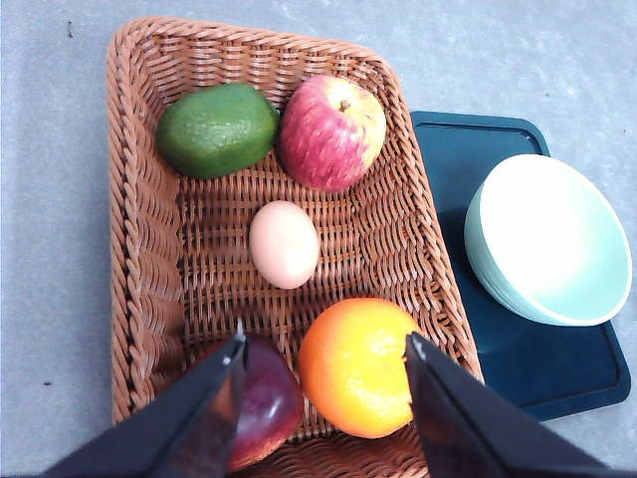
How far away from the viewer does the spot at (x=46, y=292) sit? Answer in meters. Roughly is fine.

about 0.27 m

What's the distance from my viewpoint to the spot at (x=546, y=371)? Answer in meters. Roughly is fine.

about 0.36 m

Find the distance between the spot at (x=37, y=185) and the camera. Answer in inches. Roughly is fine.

about 11 in

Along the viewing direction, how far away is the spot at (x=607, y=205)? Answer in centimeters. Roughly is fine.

about 38 cm

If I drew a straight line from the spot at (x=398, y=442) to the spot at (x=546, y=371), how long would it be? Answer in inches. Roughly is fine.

about 6 in

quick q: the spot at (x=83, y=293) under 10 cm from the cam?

nope

